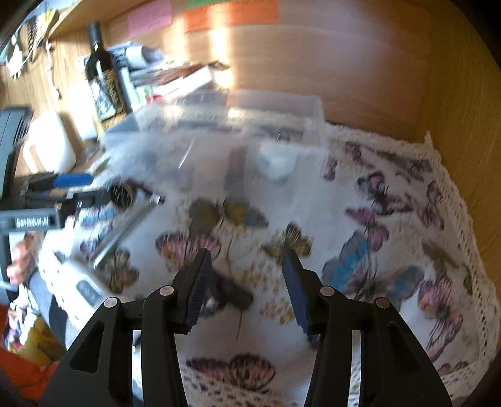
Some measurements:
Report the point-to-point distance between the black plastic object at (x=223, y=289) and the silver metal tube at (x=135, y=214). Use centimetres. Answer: About 13.1 cm.
